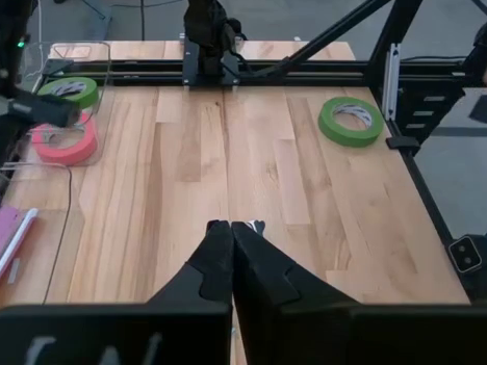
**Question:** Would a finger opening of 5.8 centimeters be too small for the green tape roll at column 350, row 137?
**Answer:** Yes

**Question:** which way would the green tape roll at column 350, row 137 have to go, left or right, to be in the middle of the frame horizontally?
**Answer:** Left

